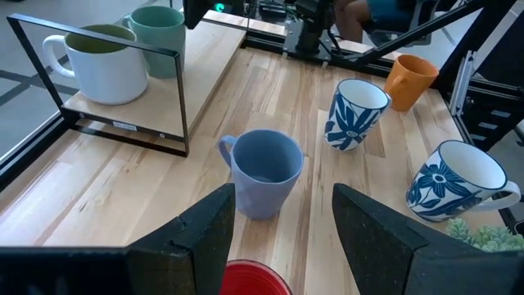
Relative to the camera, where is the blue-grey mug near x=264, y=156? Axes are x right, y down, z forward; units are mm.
(2, 9, 372)
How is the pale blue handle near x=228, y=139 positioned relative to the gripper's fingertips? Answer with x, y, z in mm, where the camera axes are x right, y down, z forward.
(-57, -32, 241)
